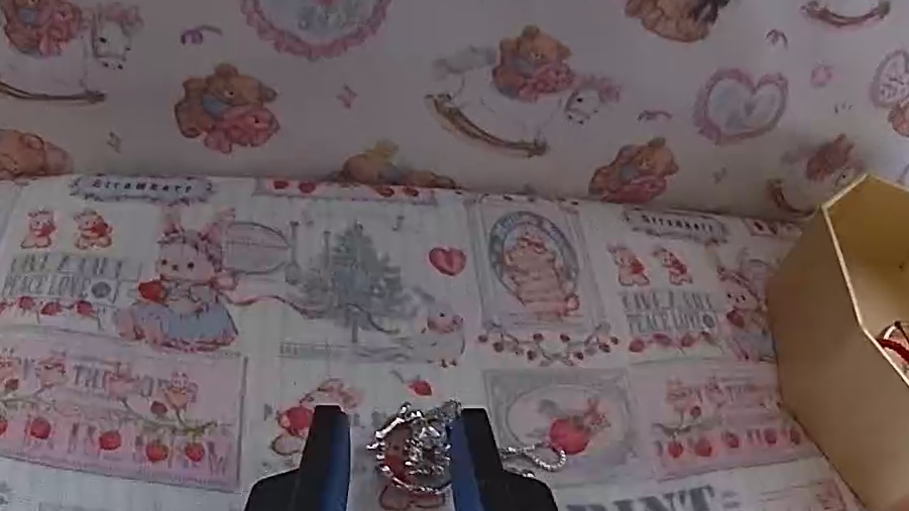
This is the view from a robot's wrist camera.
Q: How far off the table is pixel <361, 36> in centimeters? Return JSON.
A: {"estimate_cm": 5}
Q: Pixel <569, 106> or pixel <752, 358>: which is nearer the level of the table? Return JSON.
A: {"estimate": "pixel <752, 358>"}
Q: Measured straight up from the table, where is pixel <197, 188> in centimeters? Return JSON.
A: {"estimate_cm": 0}
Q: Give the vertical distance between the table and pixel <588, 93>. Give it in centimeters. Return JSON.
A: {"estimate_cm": 4}
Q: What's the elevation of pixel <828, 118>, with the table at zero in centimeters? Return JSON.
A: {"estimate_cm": 5}
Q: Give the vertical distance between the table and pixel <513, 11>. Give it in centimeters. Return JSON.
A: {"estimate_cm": 6}
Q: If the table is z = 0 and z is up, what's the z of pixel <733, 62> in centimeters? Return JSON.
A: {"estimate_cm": 6}
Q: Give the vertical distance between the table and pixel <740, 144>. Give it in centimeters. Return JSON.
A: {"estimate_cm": 3}
